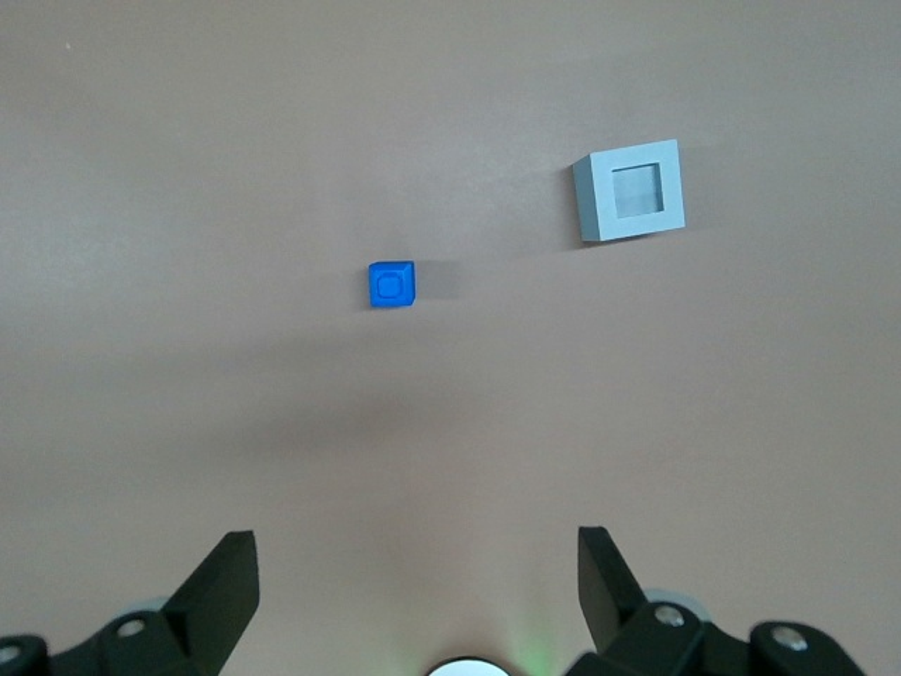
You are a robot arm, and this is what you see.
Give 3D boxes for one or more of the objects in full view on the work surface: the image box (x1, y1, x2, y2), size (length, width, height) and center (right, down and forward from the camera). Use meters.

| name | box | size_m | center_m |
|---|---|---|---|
| blue cube | [573, 139, 686, 242] | [0.099, 0.090, 0.079] | [0.191, -0.159, 0.598] |

